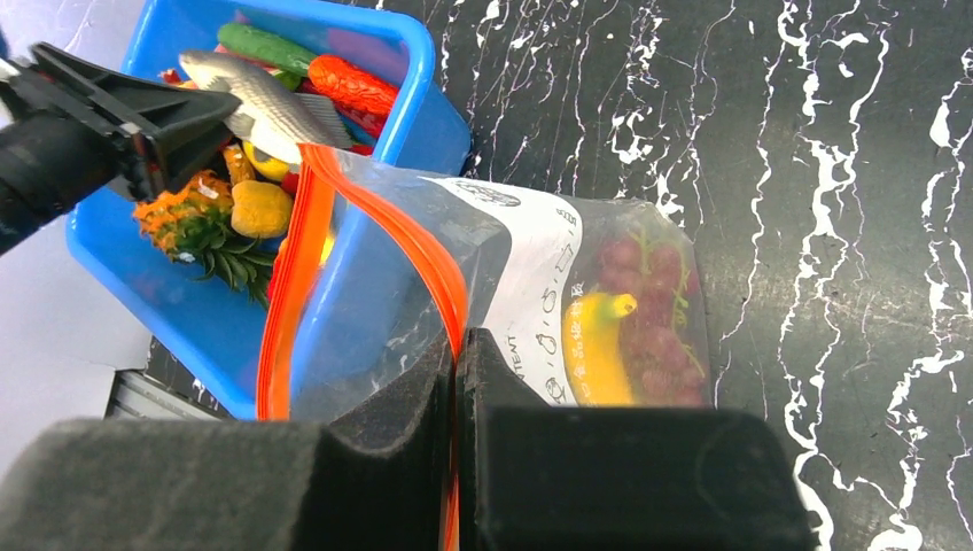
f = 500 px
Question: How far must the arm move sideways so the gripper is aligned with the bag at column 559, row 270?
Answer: right 0.037 metres

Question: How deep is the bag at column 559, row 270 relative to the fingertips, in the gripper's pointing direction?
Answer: around 0.043 metres

